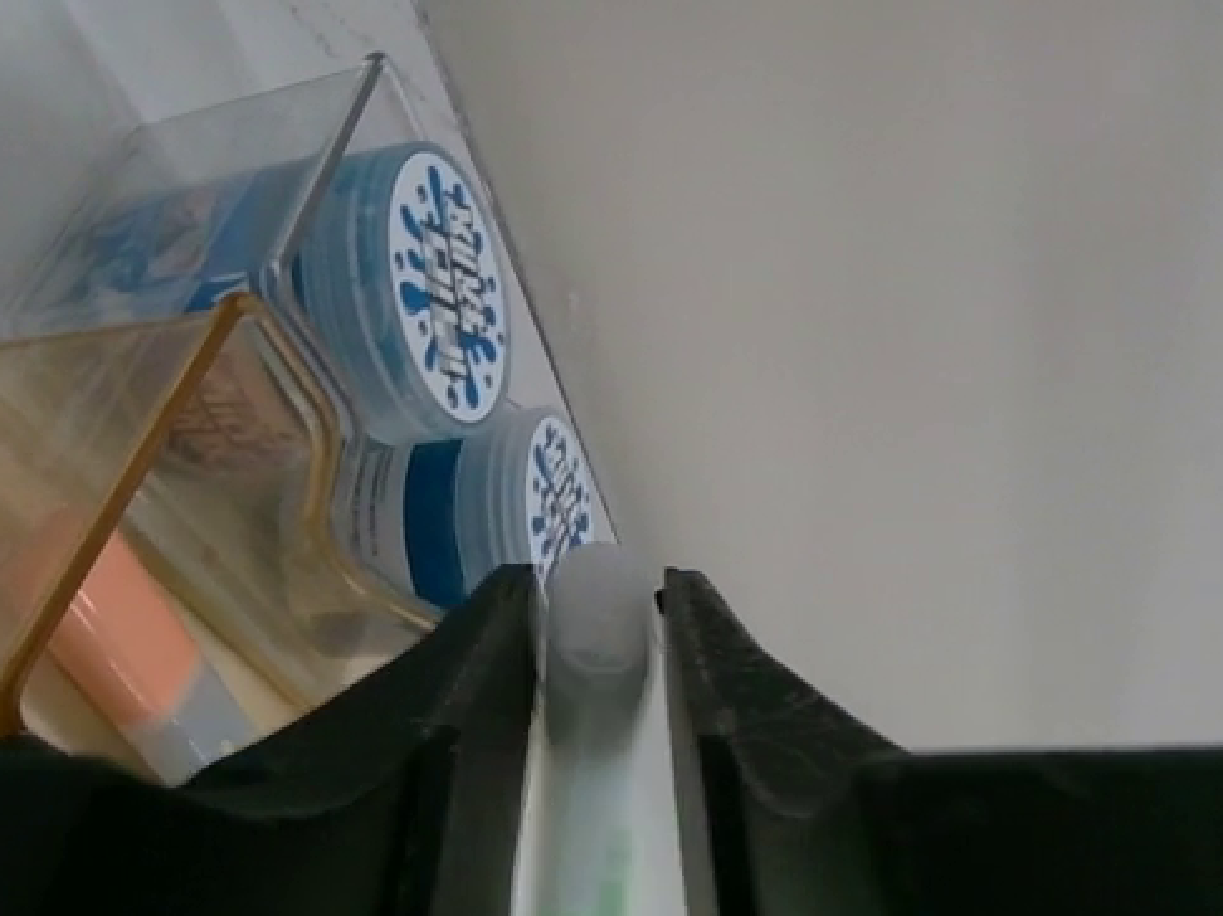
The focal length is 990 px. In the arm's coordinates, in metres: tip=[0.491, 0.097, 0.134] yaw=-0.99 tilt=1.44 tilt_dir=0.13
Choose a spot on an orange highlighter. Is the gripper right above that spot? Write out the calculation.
Orange highlighter: at (124, 650)
Where the gripper would land: (600, 584)
Error right in the image: about 0.017 m, ignoring height (the point only appears left of the landing spot because of the viewpoint)
Error up in the image: about -0.007 m
Image right, in the arm's axes = (cos(yaw), sin(yaw)) = (cos(-0.99), sin(-0.99)) = (0.549, -0.836)
Image up, in the arm's axes = (-sin(yaw), cos(yaw)) = (0.836, 0.549)
Move = error right * image right + error up * image up = 0.017 * (0.549, -0.836) + (-0.007) * (0.836, 0.549) = (0.003, -0.018) m
New position = tip + move = (0.491, 0.097) + (0.003, -0.018) = (0.494, 0.079) m
Distance to move = sqrt(0.003^2 + (-0.018)^2) = 0.018 m
Lined up (within 0.02 m)? 0.018 < 0.02, so yes
